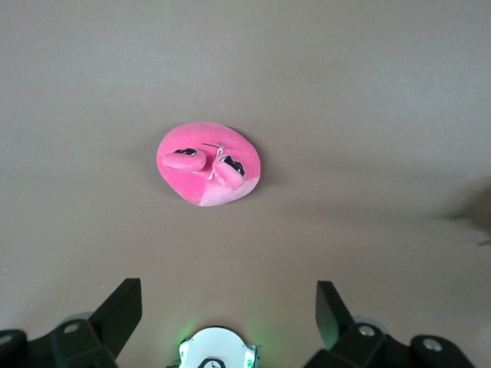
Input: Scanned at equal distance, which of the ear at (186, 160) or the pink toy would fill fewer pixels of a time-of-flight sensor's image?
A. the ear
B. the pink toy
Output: A
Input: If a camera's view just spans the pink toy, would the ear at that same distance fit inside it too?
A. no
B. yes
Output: B
